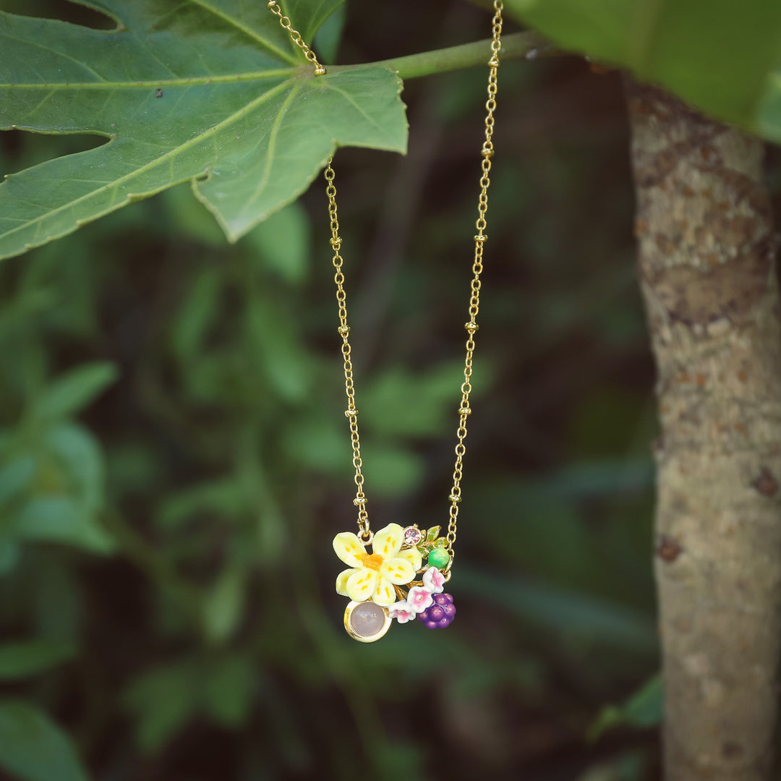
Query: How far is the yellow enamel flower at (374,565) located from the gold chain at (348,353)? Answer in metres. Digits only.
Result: 0.046
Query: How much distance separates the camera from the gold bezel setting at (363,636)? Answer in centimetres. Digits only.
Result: 22.1
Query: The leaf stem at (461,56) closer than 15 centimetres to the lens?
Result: No
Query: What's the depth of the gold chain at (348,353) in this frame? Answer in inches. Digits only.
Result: 9.2
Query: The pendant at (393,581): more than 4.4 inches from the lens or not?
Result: Yes
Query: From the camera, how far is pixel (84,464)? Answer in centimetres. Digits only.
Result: 27.4
